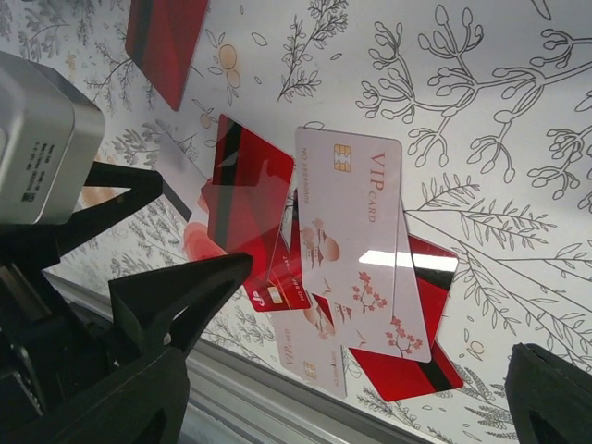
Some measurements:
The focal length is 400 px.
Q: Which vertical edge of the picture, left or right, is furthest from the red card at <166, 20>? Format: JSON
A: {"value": "right"}
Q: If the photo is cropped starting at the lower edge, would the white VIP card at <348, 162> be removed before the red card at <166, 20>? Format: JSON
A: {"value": "yes"}
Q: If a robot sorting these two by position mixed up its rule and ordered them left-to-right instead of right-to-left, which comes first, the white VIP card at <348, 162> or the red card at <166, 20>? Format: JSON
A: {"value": "the red card"}
